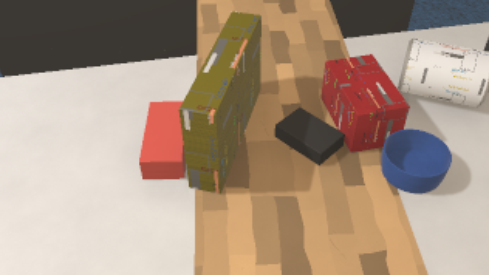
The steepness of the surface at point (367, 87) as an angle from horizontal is 0°.
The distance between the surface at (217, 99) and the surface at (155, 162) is 12 cm.
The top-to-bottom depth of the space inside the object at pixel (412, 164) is 3 cm.
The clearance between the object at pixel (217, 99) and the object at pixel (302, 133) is 4 cm.
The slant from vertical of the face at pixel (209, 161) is 0°.
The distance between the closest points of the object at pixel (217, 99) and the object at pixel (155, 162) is 1 cm.
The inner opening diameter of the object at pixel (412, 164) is 7 cm.
